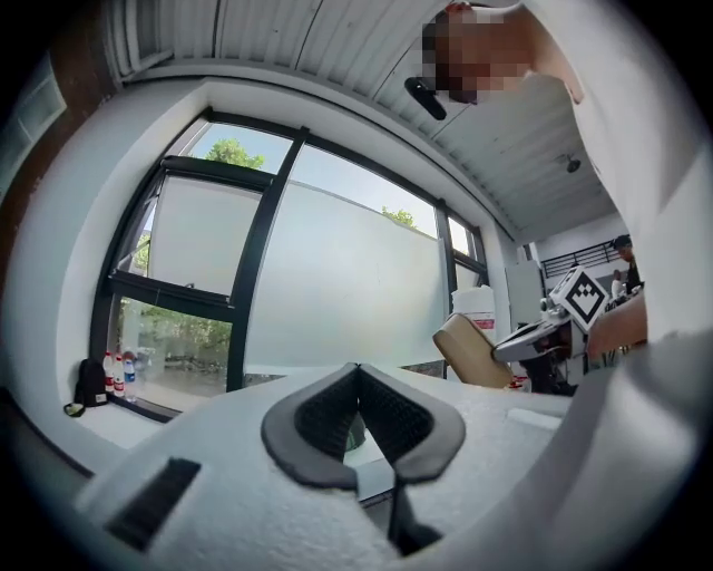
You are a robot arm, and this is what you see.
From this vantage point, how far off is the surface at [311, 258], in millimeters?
The surface at [311, 258] is at a depth of 1028 millimeters.
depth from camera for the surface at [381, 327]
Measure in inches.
The distance between the lens and the surface at [381, 327] is 45.9 inches.
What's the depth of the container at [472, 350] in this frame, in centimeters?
The z-distance from the camera to the container at [472, 350] is 22.3 centimeters.
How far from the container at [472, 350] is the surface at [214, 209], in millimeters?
The 3D distance between the surface at [214, 209] and the container at [472, 350] comes to 1322 millimeters.
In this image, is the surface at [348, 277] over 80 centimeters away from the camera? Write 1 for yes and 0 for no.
1
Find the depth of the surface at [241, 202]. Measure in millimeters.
The camera is separated from the surface at [241, 202] by 884 millimeters.
